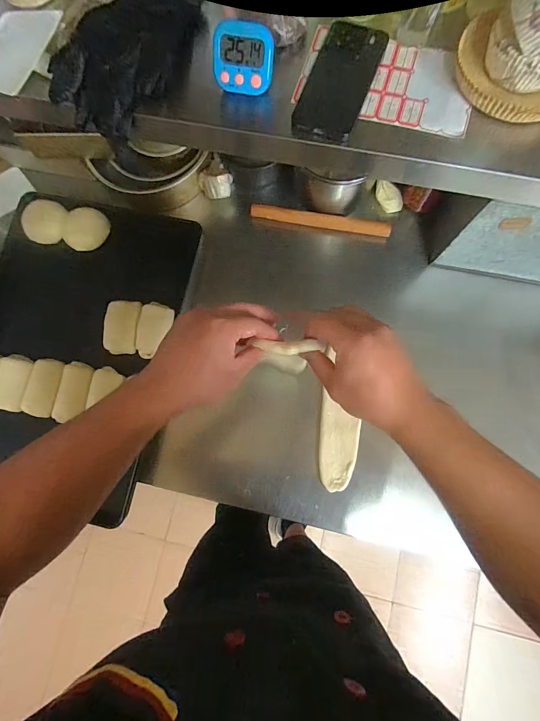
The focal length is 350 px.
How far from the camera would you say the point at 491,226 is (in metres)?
0.544

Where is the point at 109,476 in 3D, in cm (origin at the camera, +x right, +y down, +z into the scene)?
(-15.1, 10.9, 32.5)

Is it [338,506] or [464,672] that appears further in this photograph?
[464,672]

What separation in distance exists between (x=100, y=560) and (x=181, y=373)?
1.436 metres

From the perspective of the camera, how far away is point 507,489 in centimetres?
29.7

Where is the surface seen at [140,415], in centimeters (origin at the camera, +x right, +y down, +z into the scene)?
(-11.6, 4.9, 31.0)

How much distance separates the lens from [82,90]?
0.418m

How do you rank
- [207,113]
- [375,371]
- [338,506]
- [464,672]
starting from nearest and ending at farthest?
[375,371] < [207,113] < [338,506] < [464,672]

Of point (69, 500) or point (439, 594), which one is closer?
point (69, 500)

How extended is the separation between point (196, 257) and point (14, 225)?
1.284ft

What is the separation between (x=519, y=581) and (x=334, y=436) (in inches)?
14.65

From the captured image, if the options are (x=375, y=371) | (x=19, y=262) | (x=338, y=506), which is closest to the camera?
(x=375, y=371)

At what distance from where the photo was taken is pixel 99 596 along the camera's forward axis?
1362 millimetres

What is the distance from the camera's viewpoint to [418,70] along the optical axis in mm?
415

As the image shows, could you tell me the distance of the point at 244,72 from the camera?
40.0 centimetres

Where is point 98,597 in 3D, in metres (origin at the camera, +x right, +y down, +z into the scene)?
(-0.675, 0.931, 1.359)

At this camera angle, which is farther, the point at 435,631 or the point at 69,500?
the point at 435,631

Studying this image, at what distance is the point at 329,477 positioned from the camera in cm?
63.9

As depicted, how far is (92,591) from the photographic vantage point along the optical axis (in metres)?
1.361

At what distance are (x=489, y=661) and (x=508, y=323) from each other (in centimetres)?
124.8

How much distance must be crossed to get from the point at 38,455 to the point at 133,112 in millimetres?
413

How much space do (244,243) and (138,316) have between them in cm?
29.1

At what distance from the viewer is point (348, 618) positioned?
14.55 inches
